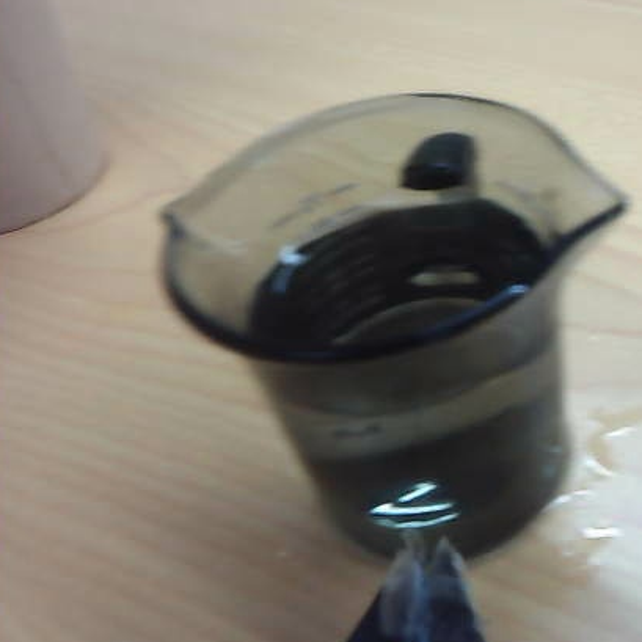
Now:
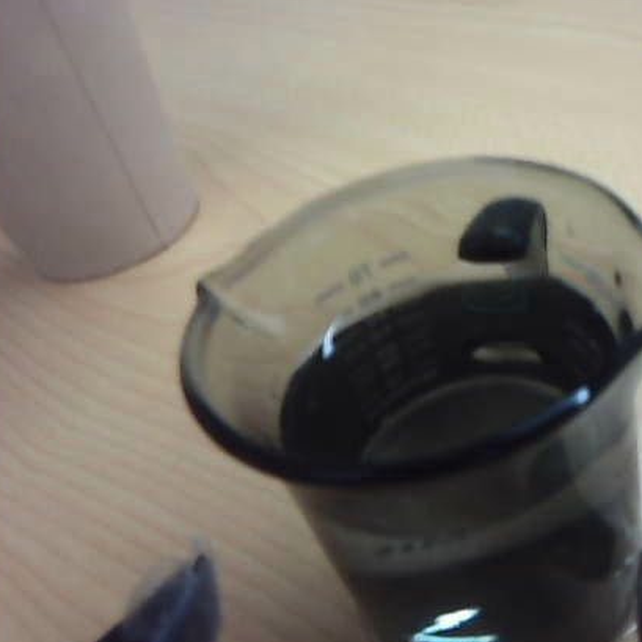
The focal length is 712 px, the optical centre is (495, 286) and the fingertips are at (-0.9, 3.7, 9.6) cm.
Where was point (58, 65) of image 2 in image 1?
out of view
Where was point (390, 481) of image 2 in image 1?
[360, 357]
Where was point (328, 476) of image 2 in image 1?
[304, 355]
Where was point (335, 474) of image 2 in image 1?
[310, 354]
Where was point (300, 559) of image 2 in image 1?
[254, 469]
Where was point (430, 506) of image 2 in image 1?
[394, 383]
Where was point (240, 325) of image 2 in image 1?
[205, 248]
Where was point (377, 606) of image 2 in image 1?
[341, 484]
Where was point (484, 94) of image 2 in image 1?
[395, 39]
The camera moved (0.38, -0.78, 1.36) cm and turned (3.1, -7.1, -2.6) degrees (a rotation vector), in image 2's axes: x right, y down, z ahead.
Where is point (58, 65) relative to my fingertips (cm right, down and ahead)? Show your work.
Match in image 1: out of view, so can't triangulate
Depth by eye: about 18.0 cm
Right of the camera = (x - centre x) * depth / focal length = (58 - 495) * 18.0 / 712 = -11.0 cm
Down from the camera = (y - centre y) * depth / focal length = (65 - 286) * 18.0 / 712 = -5.6 cm
From the fingertips = (right, down, depth) - fingertips = (-11.0, -5.6, 18.0) - (-0.9, 3.7, 9.6) = (-10.1, -9.3, 8.4) cm
Between the fingers? no
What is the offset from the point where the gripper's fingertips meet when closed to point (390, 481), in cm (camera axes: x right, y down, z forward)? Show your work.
Match in image 1: (360, 357)
Lens distortion: small
Without the rotation = (360, 357) rotated by (-3.1, 7.1, 2.6) degrees = (445, 391)
Shift in y = 391 - 481 = -90 px
Pixels from centre = 391 - 286 = 105 px
Depth = (focal length * move down - pixels from centre * move ahead) / shift = (712 * (-0.78) - 105 * 1.36) / (-90) = (-555.36 - 142.8) / (-90) = -698.16 / (-90) = 7.8 cm
Right of the camera = (x - centre x) * depth / focal length = (390 - 495) * 7.8 / 712 = -1.2 cm
Down from the camera = (y - centre y) * depth / focal length = (481 - 286) * 7.8 / 712 = 2.1 cm
From the fingertips = (right, down, depth) - fingertips = (-1.2, 2.1, 7.8) - (-0.9, 3.7, 9.6) = (-0.3, -1.6, -1.8) cm
Between the fingers? no
